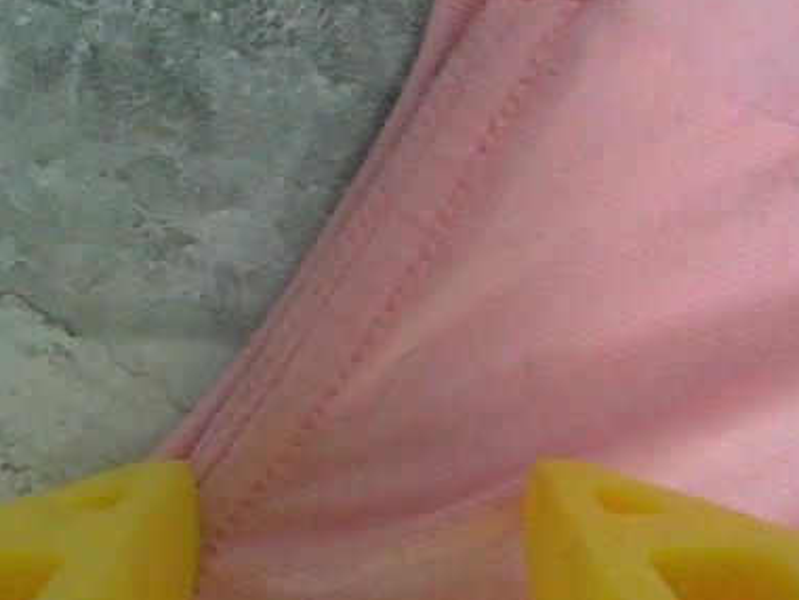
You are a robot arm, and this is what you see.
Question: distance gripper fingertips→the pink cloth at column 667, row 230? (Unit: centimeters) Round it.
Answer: 6 cm

